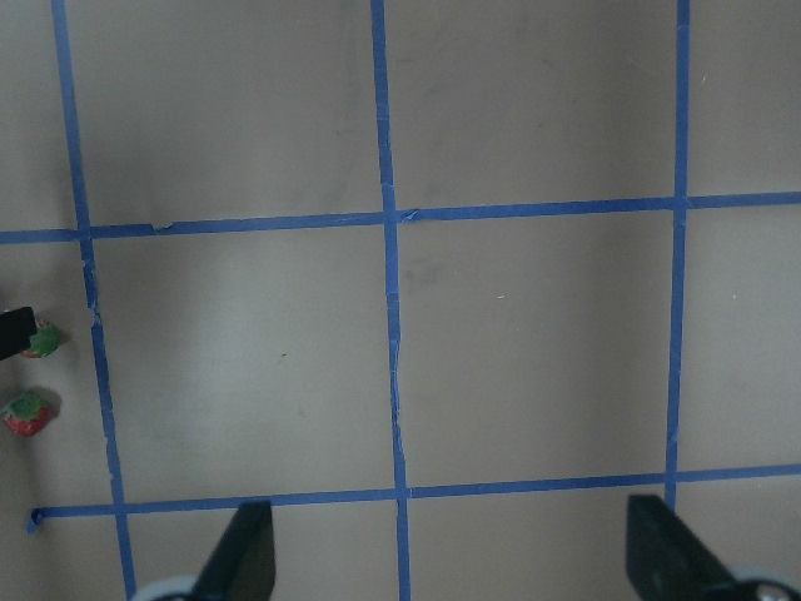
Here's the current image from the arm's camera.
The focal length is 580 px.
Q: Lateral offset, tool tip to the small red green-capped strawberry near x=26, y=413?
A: Close to 31.9 centimeters left.
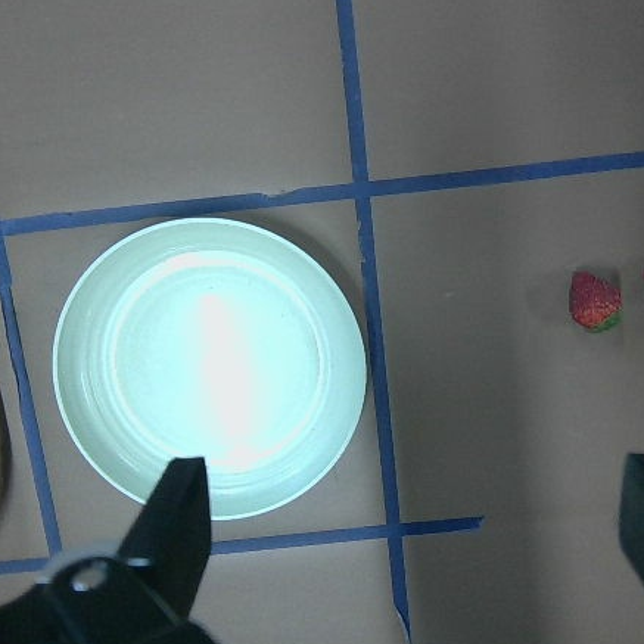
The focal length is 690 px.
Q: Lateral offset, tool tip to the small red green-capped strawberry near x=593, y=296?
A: Close to 12.5 centimeters right.
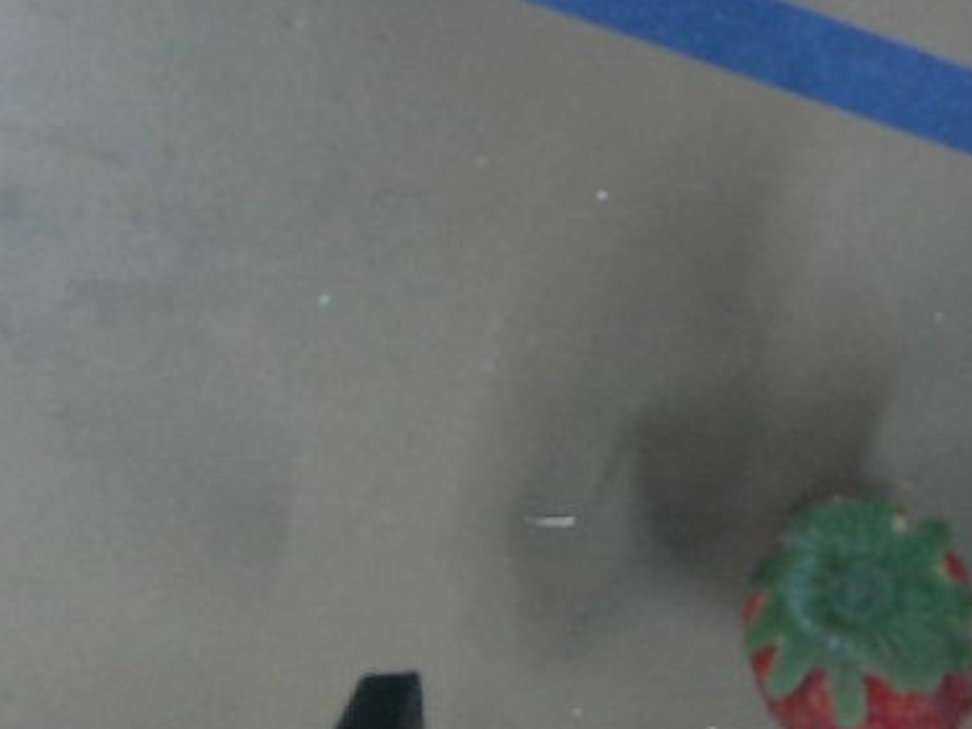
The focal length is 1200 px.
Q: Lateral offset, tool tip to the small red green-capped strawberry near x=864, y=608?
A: Close to 1.6 centimeters right.
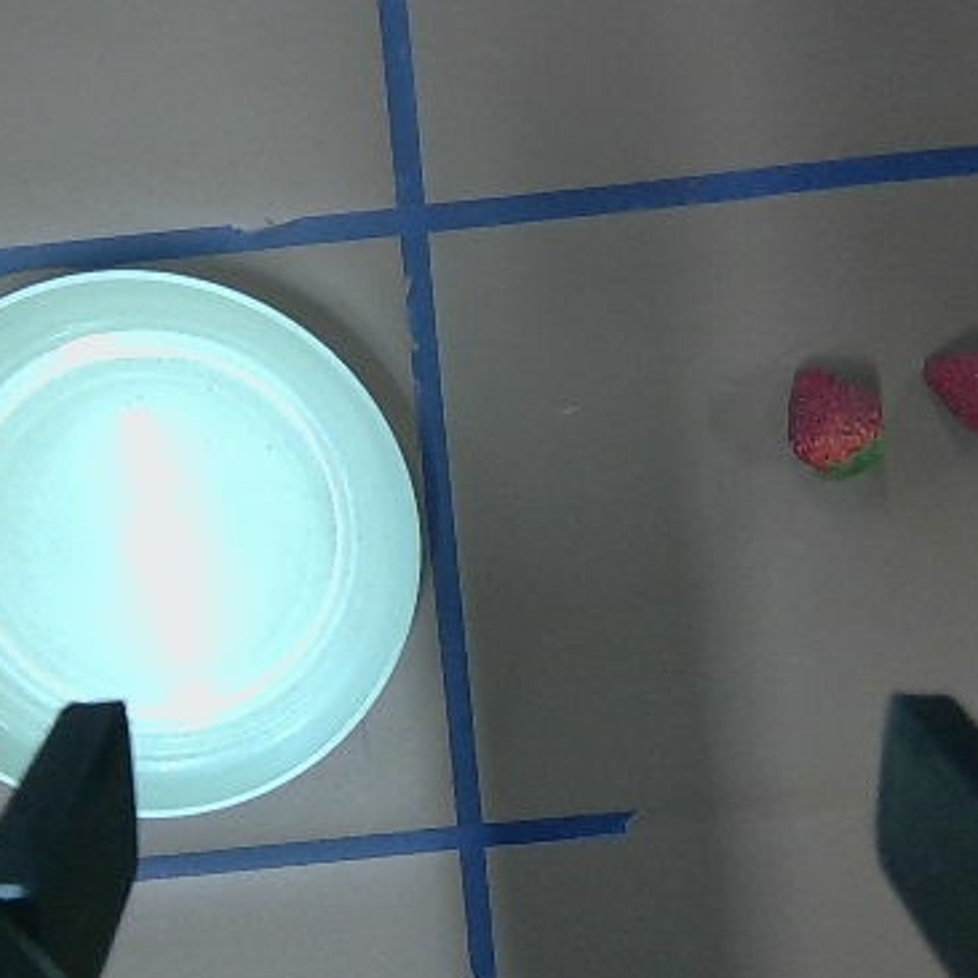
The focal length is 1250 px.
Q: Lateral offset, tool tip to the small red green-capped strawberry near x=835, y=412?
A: Close to 12.7 centimeters right.
